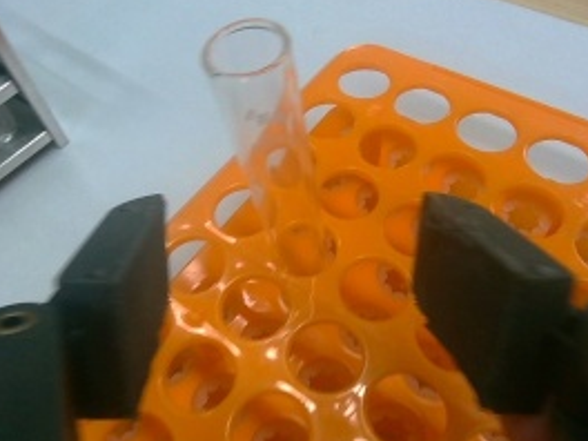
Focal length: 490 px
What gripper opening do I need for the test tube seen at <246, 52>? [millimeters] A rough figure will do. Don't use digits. Fourteen millimetres
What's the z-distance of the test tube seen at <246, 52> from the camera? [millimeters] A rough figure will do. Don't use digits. Eighty-three millimetres
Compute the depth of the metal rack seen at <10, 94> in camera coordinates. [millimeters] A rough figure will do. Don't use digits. Two hundred six millimetres
